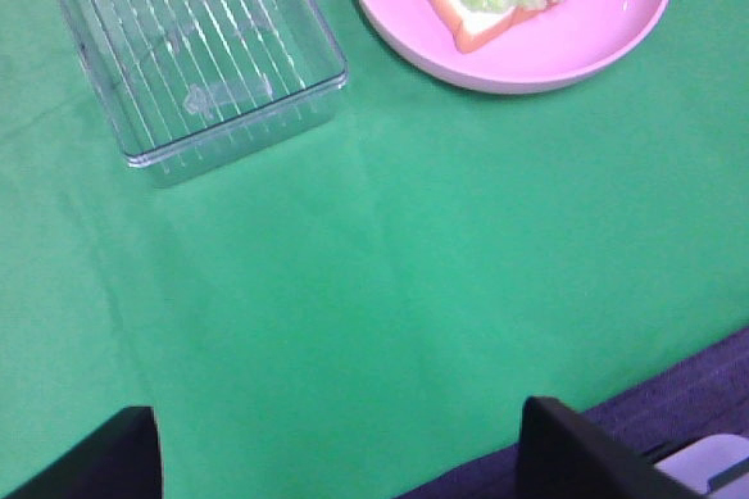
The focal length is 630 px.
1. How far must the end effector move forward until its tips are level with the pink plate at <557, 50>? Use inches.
13.1 inches
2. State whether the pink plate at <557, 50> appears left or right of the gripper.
right
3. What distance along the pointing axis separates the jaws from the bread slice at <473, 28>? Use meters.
0.320 meters
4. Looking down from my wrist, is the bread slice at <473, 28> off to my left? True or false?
false
